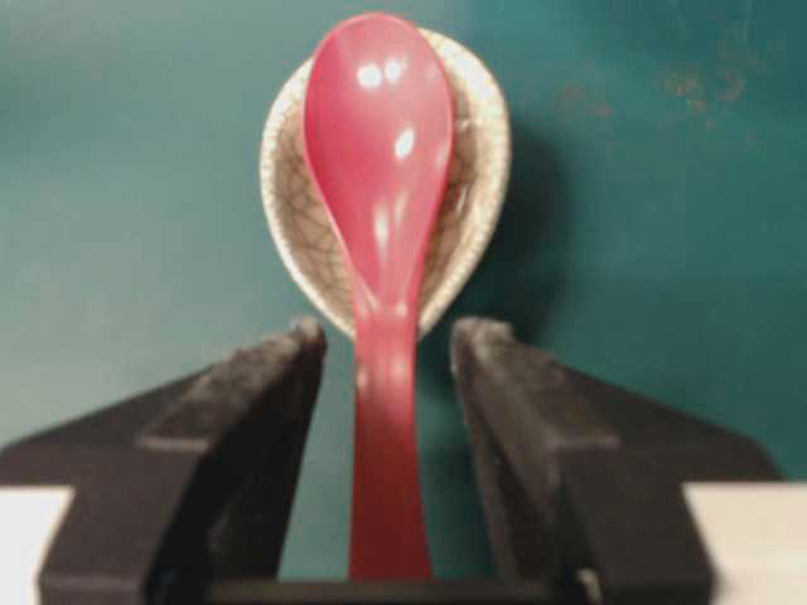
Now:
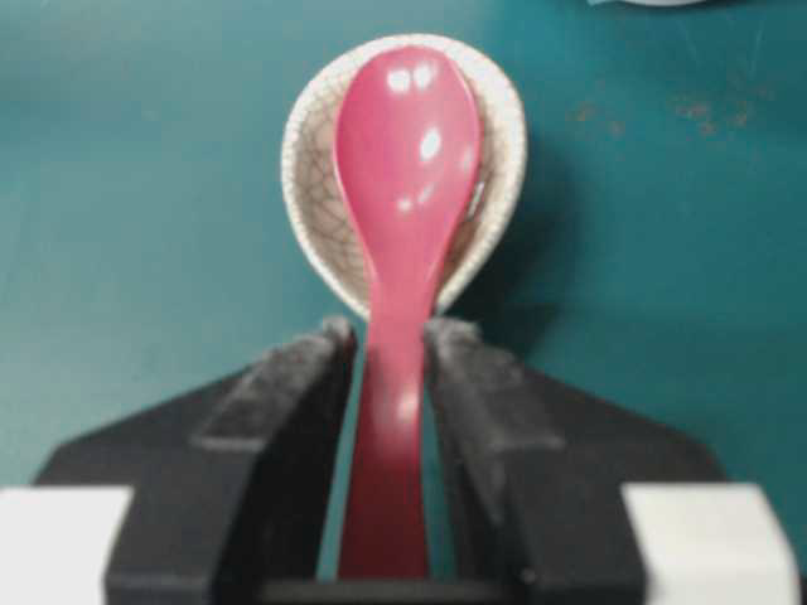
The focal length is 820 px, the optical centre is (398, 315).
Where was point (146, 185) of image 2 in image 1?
[128, 195]
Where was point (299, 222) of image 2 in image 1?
[281, 237]
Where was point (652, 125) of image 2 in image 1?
[641, 104]
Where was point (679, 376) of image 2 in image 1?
[674, 372]
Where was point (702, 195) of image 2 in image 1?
[695, 179]
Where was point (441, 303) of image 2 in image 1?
[427, 319]
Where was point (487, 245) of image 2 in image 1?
[472, 256]
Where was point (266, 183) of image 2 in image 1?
[249, 186]
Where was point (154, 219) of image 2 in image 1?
[138, 231]
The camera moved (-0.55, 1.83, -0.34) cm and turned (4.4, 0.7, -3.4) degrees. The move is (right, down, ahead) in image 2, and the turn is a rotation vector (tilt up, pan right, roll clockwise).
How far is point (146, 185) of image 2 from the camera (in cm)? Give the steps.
Same point in image 1: (128, 195)
Lens distortion: small
With the camera's turn undone = (128, 195) rotated by (-4.4, -0.7, 3.4) degrees = (125, 242)
Disparity in y = 242 − 185 = 57 px
Pixels from centre = 242 − 315 = -73 px
Depth = (focal length × move down − pixels from centre × move ahead) ÷ disparity = (820 × 1.83 − (-73) × (-0.34)) ÷ 57 = (1500.6 − 24.82) ÷ 57 = 1475.78 ÷ 57 = 25.9 cm
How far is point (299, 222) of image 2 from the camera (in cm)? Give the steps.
Same point in image 1: (281, 237)
Lens distortion: small
With the camera's turn undone = (281, 237) rotated by (-4.4, -0.7, 3.4) degrees = (274, 293)
Disparity in y = 293 − 222 = 71 px
Pixels from centre = 293 − 315 = -22 px
Depth = (focal length × move down − pixels from centre × move ahead) ÷ disparity = (820 × 1.83 − (-22) × (-0.34)) ÷ 71 = (1500.6 − 7.48) ÷ 71 = 1493.12 ÷ 71 = 21.0 cm
